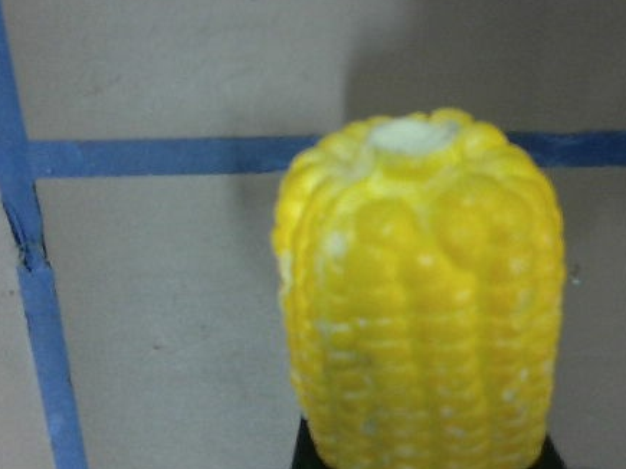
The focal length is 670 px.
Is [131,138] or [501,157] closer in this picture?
[501,157]

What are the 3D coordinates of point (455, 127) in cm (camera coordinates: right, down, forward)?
(2.7, -2.0, 12.4)

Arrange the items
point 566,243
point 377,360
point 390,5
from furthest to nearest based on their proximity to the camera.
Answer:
point 566,243, point 390,5, point 377,360

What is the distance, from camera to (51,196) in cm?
18.6

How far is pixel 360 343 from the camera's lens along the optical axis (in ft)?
0.384

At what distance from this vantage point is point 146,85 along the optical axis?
0.173m

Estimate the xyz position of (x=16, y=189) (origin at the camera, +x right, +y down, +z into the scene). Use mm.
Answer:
(-80, -12, 186)

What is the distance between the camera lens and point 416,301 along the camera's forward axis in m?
0.113

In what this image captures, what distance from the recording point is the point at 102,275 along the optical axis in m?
0.195

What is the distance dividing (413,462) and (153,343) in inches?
4.04

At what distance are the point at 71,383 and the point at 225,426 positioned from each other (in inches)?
1.89

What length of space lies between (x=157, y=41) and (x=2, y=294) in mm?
87

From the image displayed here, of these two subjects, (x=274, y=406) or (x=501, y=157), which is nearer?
(x=501, y=157)

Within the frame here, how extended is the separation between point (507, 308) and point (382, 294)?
2.2 centimetres

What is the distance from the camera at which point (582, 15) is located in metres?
0.158

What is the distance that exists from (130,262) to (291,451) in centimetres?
7.8

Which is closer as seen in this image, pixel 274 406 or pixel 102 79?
pixel 102 79

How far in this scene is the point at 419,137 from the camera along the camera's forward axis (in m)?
0.121

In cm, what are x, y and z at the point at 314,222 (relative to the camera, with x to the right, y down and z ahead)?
(0.0, -0.2, 12.0)

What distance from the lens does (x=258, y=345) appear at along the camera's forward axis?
203mm

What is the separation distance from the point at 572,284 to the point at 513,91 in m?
0.060

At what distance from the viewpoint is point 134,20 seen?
0.548 ft

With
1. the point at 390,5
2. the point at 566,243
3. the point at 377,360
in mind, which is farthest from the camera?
the point at 566,243
